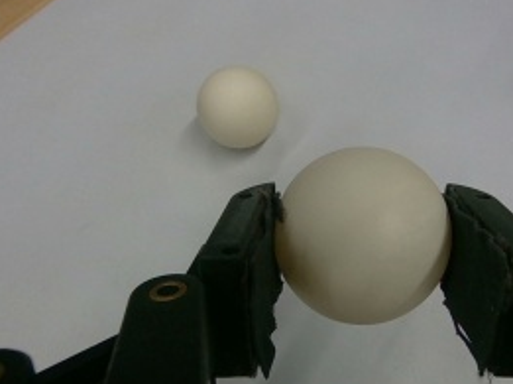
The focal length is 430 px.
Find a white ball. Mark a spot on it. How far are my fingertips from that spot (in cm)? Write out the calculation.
Where the fingertips would meet: pixel (356, 233), depth ~ 11.4 cm
White ball: pixel (238, 109), depth ~ 19.8 cm
Forward = object depth - fingertip depth = 19.8 - 11.4 = 8.4 cm
Right of the fingertips ~ -4.7 cm
Down from the fingertips ~ -5.2 cm
Total distance = sqrt(forward**2 + right**2 + down**2) = sqrt(8.4**2 + (-4.7)**2 + (-5.2)**2) = 10.9 cm
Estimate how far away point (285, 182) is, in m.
0.216
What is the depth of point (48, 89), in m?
0.248
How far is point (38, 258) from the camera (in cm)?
20.2
